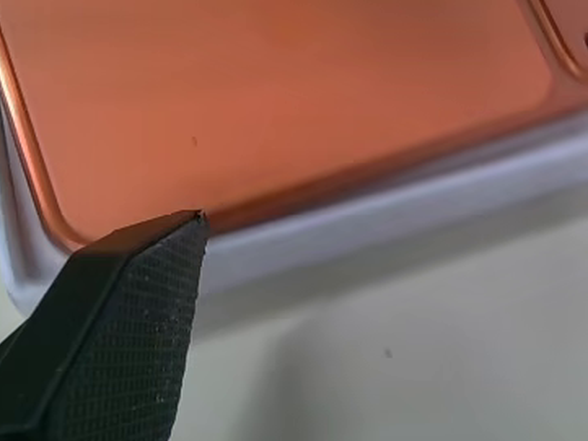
Give the depth of the point at 43,21 relative to the camera. Report lengths in centimetres. Roughly is fine.
Answer:
13 centimetres from the camera.
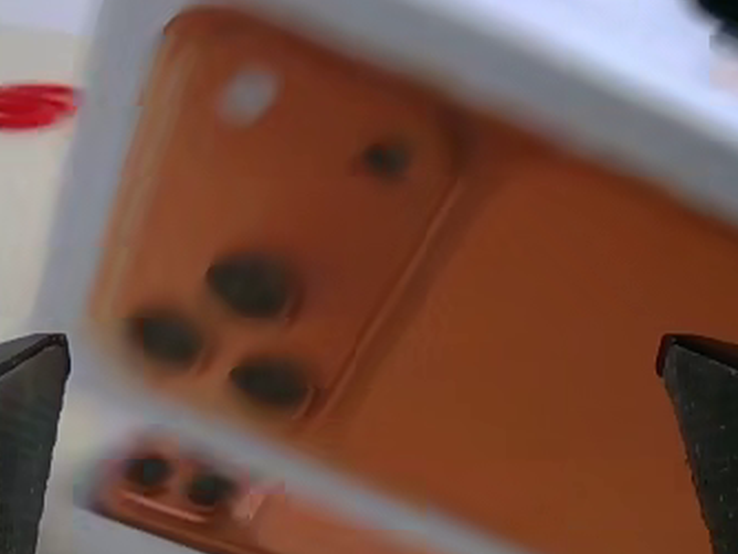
Give the depth of the point at 268,221 relative to the camera. Report lengths in centimetres. Roughly is fine.
Answer:
14 centimetres from the camera.
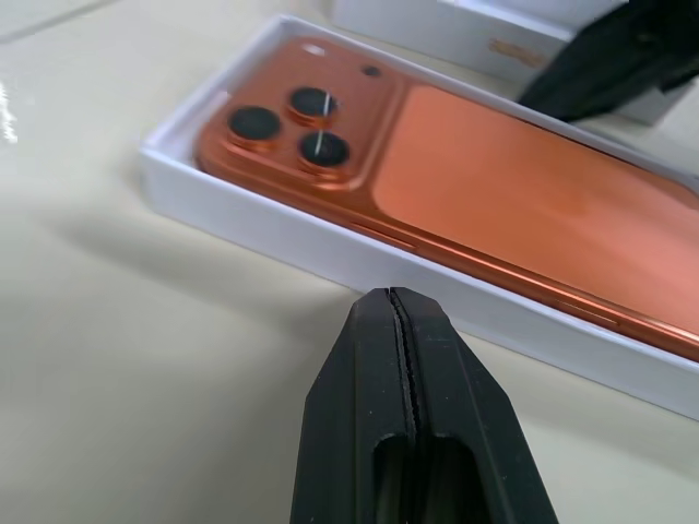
Give the depth of the point at 166,237 relative to the camera. Report lengths in centimetres. Roughly is fine.
Answer:
11 centimetres from the camera.
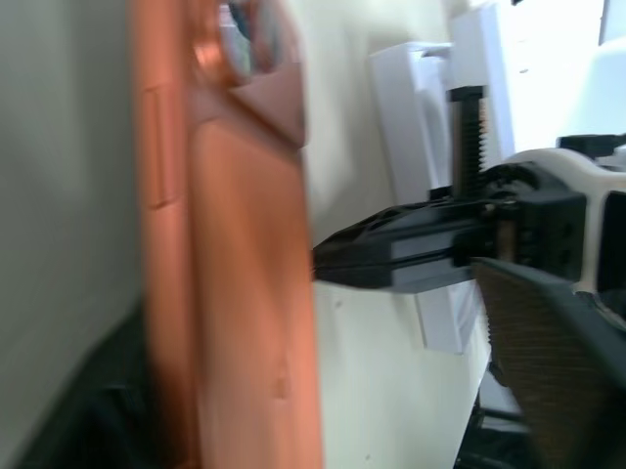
Give the depth of the point at 432,168 relative to the camera. Report lengths in centimetres. Roughly is fine.
Answer:
23 centimetres from the camera.
